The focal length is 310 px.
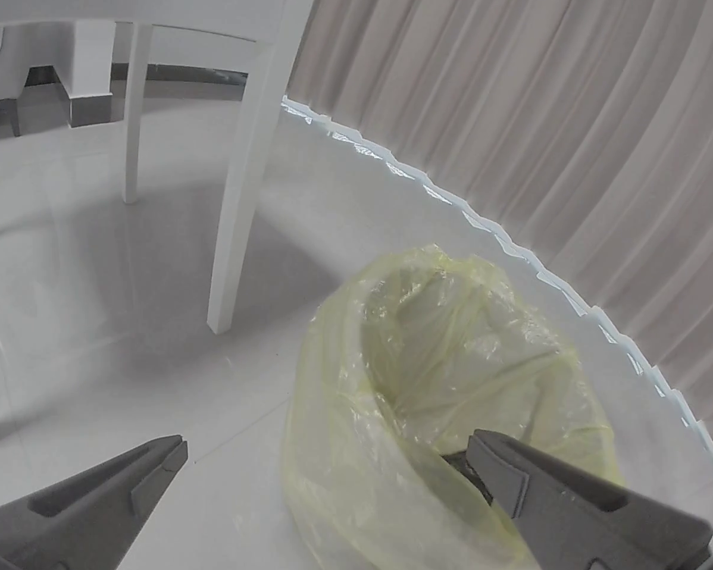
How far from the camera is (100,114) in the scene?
68.5 centimetres

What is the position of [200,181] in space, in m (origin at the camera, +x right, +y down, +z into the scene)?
(-0.375, -0.256, 0.670)

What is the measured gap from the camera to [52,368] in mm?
249

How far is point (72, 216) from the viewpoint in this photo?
420 millimetres

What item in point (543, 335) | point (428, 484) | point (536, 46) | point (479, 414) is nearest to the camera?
point (428, 484)

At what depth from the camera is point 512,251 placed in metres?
1.23

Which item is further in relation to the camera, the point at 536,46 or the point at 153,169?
the point at 536,46

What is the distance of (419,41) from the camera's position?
118.2 cm

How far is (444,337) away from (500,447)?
0.22m

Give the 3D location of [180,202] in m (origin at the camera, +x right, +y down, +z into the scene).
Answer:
(-0.370, -0.178, 0.579)

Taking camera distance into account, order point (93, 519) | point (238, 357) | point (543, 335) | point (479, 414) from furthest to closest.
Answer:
point (238, 357) → point (479, 414) → point (543, 335) → point (93, 519)

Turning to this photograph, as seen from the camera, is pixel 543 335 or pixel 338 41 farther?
pixel 338 41

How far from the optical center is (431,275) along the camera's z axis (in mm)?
257

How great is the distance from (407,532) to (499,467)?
0.07 meters

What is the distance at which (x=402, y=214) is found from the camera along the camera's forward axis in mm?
1000

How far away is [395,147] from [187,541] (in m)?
1.56

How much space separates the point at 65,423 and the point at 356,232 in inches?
27.31

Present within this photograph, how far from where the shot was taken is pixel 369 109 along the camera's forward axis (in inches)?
56.45

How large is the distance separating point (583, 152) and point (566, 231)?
1.016ft

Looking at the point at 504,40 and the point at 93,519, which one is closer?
the point at 93,519

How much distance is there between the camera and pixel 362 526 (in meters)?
0.12

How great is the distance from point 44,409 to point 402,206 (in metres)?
1.05

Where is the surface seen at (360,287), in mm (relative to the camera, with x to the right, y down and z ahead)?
(3, 1, 199)
